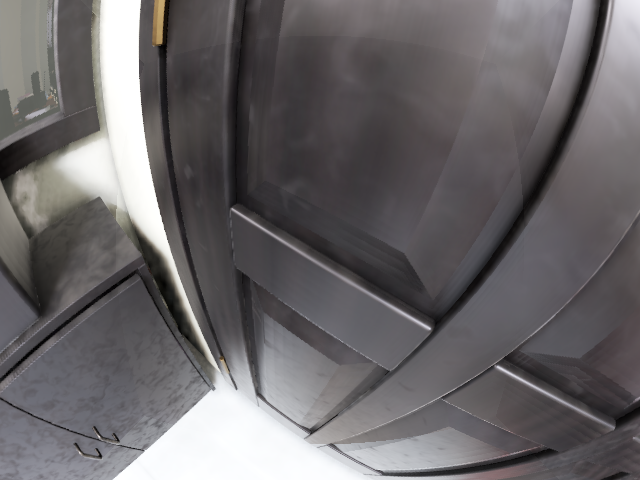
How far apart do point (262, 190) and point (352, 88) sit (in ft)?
0.354

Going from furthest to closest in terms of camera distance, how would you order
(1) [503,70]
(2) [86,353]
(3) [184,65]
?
(2) [86,353]
(3) [184,65]
(1) [503,70]

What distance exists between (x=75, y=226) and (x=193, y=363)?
0.458m

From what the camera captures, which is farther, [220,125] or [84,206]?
[84,206]

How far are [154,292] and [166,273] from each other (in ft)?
0.541

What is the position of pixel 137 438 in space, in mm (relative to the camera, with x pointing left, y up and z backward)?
(511, -555, -446)

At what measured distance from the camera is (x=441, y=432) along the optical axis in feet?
0.722

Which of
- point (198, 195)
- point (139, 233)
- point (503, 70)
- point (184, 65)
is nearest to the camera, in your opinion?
point (503, 70)

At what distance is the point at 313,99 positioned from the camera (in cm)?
12.5

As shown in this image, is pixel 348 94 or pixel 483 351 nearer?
pixel 348 94

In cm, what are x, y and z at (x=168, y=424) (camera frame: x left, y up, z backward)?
(47.2, -57.5, -56.9)

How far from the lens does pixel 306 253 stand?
0.638 ft

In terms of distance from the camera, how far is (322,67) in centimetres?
11.2

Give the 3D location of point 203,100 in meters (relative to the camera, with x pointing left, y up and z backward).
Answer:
(0.092, 0.110, -0.171)

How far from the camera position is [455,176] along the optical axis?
107 mm

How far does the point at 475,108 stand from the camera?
85 millimetres

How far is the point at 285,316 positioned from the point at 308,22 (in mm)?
263

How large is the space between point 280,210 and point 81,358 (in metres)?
0.407

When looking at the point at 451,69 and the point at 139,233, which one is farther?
the point at 139,233

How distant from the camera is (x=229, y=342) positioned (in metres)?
0.464

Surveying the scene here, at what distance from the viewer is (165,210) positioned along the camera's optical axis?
30.7 centimetres

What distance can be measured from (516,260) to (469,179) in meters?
0.047

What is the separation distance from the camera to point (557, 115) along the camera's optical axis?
7.1 cm
